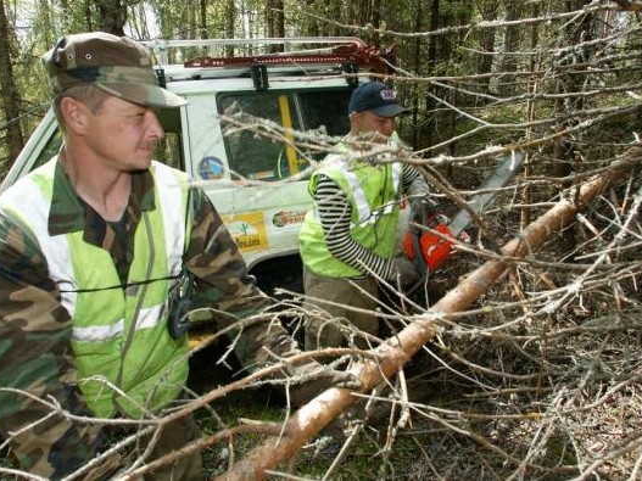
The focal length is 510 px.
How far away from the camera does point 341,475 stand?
2.99m

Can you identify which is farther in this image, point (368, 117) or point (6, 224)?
point (368, 117)

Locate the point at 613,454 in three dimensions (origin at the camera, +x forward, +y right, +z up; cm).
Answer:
(110, 63, -46)

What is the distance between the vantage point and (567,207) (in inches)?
101

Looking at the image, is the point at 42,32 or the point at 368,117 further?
the point at 42,32

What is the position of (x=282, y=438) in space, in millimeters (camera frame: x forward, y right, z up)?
(1389, -106, -542)

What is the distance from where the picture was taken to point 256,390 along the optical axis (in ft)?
12.7

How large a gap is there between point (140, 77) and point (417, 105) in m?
6.63

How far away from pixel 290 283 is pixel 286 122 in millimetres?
1228

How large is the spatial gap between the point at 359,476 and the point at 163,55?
3.30 m

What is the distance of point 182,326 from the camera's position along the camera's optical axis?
6.47 ft

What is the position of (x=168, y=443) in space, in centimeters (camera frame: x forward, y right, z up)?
(218, -65, -87)

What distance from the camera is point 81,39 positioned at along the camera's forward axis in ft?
5.66

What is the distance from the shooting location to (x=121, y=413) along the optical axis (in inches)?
79.1

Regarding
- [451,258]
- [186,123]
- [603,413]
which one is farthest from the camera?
[451,258]

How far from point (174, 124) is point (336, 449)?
273 centimetres

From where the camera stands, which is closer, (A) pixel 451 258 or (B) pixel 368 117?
(B) pixel 368 117

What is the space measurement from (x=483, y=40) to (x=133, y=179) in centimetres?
779

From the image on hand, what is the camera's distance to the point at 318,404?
147 centimetres

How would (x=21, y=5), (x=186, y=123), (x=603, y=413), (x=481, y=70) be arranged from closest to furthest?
1. (x=603, y=413)
2. (x=186, y=123)
3. (x=481, y=70)
4. (x=21, y=5)

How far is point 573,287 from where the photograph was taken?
1.20 m

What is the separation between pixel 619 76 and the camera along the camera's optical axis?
290cm

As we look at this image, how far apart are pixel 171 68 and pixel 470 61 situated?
183 inches
